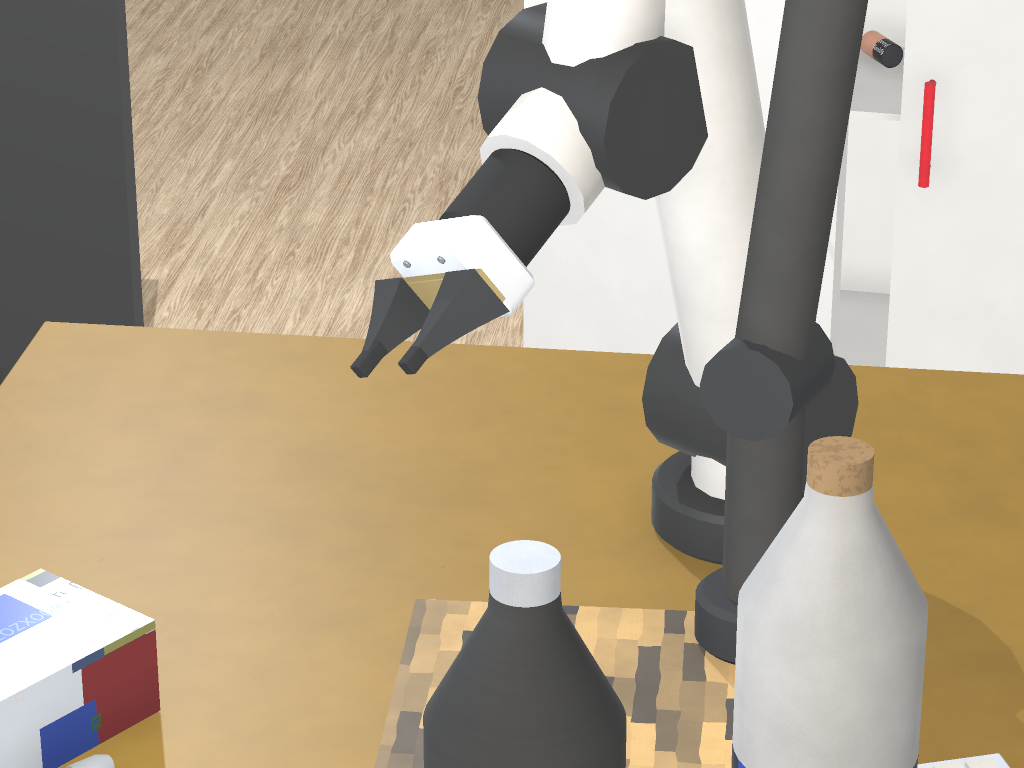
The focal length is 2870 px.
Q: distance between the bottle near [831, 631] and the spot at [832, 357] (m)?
Roughly 0.43 metres.
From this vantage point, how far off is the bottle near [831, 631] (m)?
Roughly 1.29 metres.
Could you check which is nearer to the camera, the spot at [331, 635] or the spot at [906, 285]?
The spot at [331, 635].
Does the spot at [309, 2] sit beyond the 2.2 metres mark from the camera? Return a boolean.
True
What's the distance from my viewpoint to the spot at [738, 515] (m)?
Roughly 1.71 metres.
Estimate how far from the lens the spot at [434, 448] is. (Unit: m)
Roughly 2.01 metres.
